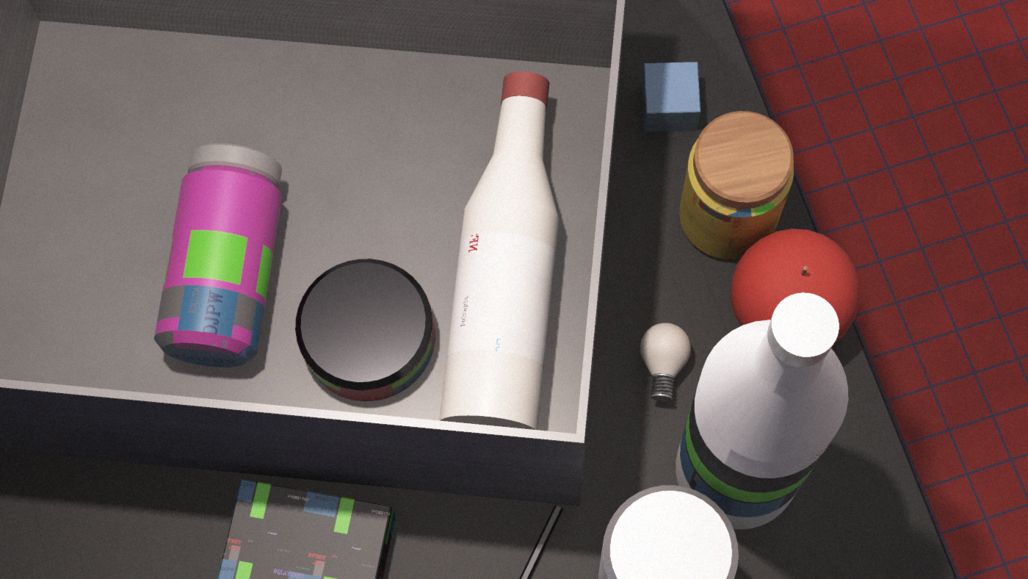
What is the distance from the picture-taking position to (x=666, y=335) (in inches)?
40.82

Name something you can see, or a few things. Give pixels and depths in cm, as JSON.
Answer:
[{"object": "block", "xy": [670, 96], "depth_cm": 108.8}]

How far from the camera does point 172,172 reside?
111.0cm

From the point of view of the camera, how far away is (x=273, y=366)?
106.6cm

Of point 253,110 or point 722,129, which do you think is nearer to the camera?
point 722,129

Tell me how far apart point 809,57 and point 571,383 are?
0.947 metres

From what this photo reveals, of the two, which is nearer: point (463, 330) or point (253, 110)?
point (463, 330)

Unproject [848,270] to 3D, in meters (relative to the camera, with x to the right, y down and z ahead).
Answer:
(0.202, -0.011, 1.016)

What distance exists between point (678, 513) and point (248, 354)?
287mm

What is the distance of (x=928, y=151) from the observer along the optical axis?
185.9cm

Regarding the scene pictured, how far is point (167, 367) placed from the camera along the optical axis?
42.04 inches

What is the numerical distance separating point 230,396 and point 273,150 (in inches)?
6.61

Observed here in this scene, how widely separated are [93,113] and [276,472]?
0.922 feet

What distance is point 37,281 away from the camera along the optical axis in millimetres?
1088

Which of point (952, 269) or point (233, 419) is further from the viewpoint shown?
point (952, 269)

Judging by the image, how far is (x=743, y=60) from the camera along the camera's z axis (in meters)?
1.128

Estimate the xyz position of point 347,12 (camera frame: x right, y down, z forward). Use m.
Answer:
(-0.107, -0.179, 1.088)

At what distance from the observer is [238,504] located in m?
1.011
